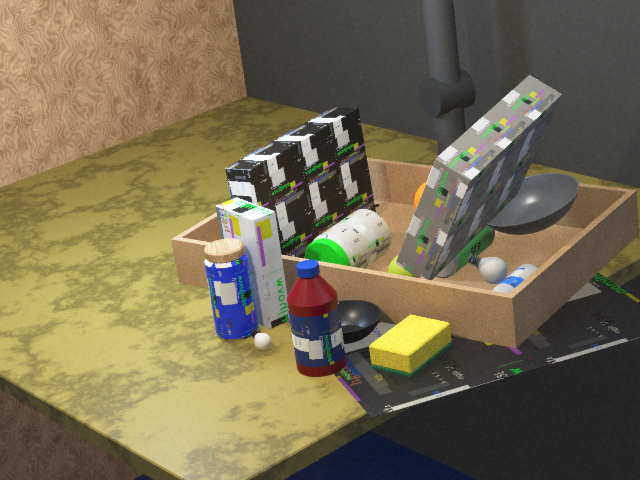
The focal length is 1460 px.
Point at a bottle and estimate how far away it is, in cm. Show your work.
Position in the image: (315, 323)
Endpoints: (306, 260), (323, 376)
Apparent size = √((323 − 306)² + (376 − 260)²) = 117 px
True size ≈ 15.9 cm
Depth = focal length × true size ÷ apparent size = 1460 × 15.9 ÷ 117 = 198.4 cm
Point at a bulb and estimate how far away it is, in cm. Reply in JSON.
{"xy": [261, 339], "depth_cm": 203.7}
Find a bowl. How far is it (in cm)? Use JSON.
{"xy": [537, 204], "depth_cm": 225.3}
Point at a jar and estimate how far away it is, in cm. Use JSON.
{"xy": [352, 241], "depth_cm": 218.4}
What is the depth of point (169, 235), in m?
2.493
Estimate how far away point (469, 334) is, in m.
1.997
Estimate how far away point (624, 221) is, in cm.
219.8
